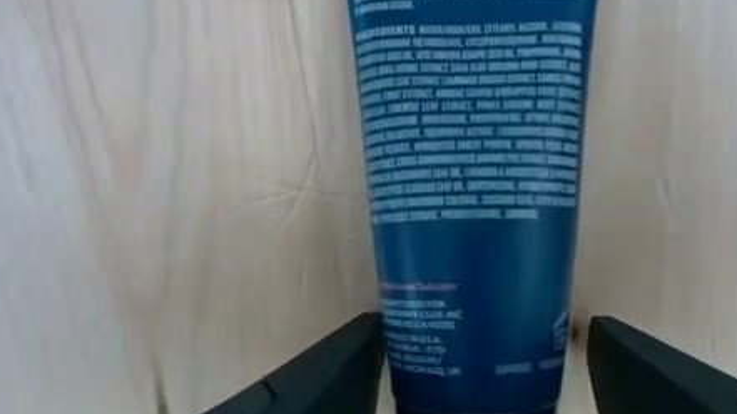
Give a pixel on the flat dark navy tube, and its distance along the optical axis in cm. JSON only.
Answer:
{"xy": [470, 189], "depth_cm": 8.3}

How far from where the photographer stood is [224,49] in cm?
10.2

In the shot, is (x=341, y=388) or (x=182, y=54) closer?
(x=341, y=388)

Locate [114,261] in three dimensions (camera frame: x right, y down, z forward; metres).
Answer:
(-0.048, 0.011, 0.110)

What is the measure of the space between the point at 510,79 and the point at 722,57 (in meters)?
0.045

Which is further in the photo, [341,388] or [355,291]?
[355,291]

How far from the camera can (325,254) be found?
10.6cm

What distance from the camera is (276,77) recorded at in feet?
0.335

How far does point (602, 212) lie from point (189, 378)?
0.289 ft

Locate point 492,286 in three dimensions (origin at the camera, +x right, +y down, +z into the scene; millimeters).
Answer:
(20, 13, 84)

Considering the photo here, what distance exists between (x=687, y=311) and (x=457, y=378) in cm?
5.2

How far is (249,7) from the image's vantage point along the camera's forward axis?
0.101 m

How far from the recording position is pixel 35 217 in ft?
0.360

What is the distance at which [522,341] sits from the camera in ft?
0.277

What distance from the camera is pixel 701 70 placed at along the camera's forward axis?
0.094 m

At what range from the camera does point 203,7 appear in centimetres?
10.2

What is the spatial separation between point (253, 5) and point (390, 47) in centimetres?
3.0
